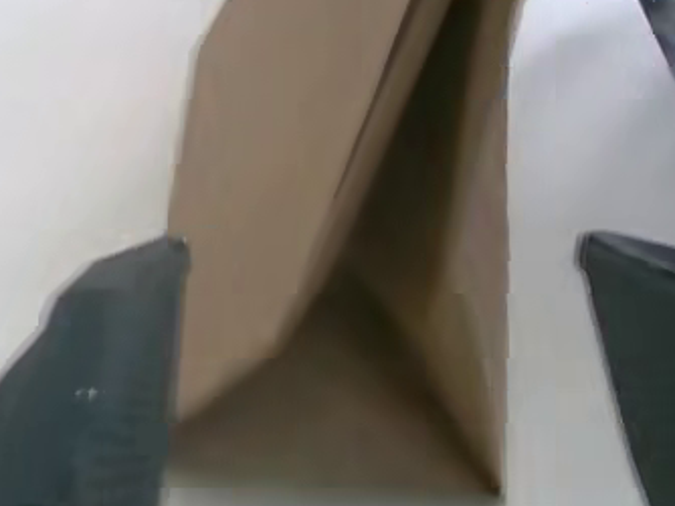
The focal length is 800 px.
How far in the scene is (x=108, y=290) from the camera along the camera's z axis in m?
0.079

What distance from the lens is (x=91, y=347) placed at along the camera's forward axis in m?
0.070

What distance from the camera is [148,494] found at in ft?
0.251

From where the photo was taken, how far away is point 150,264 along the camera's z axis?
0.280 ft
